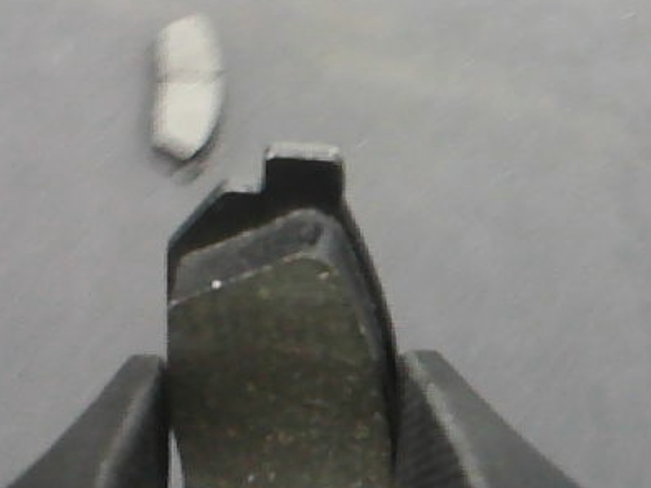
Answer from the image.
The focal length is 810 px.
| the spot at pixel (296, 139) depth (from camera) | 47.0 cm. |
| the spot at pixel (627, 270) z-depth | 47.1 cm. |
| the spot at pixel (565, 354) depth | 43.6 cm. |
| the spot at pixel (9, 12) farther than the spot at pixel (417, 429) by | 36.8 cm. |
